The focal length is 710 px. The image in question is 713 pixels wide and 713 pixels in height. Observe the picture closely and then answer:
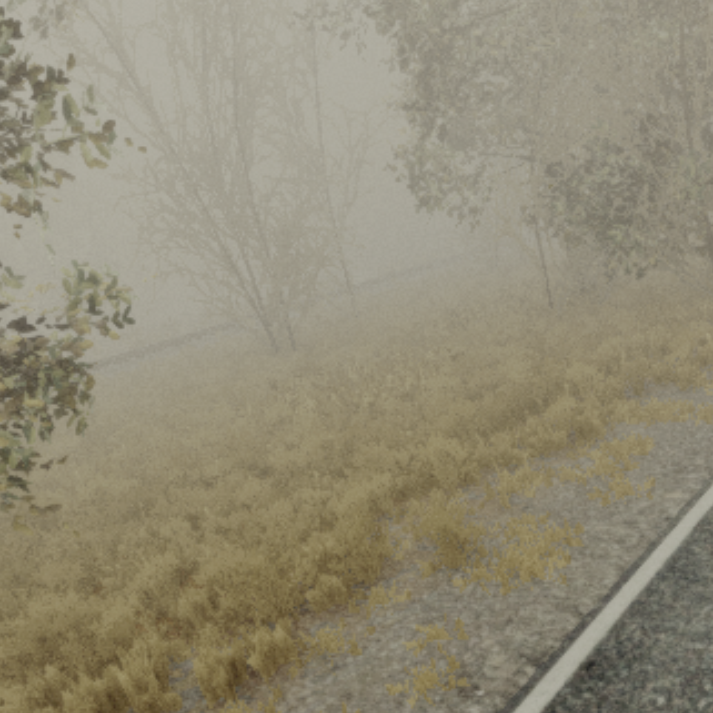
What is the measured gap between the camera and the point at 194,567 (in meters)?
8.32

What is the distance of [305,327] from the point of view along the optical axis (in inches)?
1162

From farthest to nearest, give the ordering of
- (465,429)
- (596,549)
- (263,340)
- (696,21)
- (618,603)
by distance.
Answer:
(263,340)
(696,21)
(465,429)
(596,549)
(618,603)

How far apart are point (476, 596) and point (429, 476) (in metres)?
3.03

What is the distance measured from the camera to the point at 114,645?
6.34m

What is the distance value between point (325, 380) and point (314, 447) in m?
6.14

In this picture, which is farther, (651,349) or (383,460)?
(651,349)

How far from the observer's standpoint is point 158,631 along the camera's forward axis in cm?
700

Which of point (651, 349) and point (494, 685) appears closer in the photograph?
point (494, 685)

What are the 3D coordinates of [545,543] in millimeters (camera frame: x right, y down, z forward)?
(1792, 1767, 6371)

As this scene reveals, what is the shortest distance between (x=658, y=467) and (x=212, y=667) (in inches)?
201

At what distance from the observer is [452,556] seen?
6346 mm

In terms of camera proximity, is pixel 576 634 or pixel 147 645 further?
pixel 147 645

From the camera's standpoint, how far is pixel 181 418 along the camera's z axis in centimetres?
1535

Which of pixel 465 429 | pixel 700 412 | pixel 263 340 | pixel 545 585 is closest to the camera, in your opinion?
pixel 545 585

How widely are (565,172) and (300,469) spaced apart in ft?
37.1

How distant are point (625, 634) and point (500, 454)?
4.42 metres

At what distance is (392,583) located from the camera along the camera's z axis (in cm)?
639

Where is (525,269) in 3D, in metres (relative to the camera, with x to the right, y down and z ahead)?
(7.37, -3.50, 31.17)

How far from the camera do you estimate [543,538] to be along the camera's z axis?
6.48m

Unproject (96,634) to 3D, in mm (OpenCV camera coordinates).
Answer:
(-2301, 2497, 6276)
